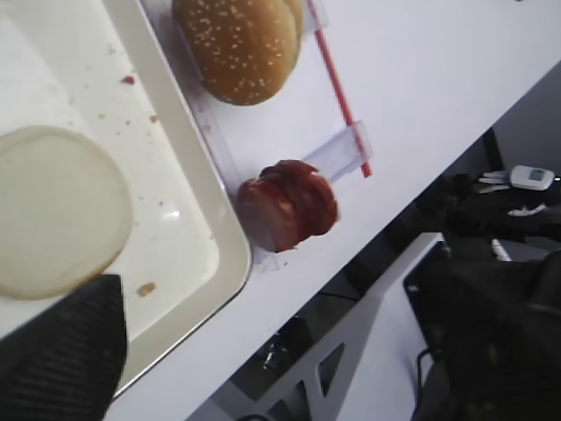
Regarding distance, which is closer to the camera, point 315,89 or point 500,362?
point 500,362

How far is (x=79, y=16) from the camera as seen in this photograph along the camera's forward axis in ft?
0.996

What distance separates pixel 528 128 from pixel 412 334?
1667 millimetres

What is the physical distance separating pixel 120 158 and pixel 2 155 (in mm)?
67

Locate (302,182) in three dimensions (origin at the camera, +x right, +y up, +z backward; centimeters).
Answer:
(1.5, 1.9, -35.4)

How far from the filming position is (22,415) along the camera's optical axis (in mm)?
78

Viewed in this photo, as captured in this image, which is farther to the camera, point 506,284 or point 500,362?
point 506,284

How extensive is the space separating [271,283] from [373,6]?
298mm

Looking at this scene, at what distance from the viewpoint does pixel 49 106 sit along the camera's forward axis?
29.1 centimetres

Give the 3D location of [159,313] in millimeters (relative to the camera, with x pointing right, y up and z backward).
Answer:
(-78, -66, -337)

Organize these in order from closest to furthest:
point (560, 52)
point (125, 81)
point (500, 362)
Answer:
1. point (500, 362)
2. point (125, 81)
3. point (560, 52)

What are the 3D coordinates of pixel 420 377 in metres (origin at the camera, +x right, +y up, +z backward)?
(0.138, -0.164, -0.518)

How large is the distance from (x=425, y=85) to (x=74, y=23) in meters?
0.394

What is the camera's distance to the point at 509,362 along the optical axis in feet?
0.303

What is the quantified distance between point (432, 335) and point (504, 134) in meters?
1.692

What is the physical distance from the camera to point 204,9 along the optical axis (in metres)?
0.297

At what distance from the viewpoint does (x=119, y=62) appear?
0.321 meters

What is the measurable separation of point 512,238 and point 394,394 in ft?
3.029

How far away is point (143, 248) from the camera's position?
0.330 m

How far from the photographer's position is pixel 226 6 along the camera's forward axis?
29.0cm

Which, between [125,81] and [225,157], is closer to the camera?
[125,81]

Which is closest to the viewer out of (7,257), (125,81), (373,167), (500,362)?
(500,362)

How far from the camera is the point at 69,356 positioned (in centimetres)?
9.4
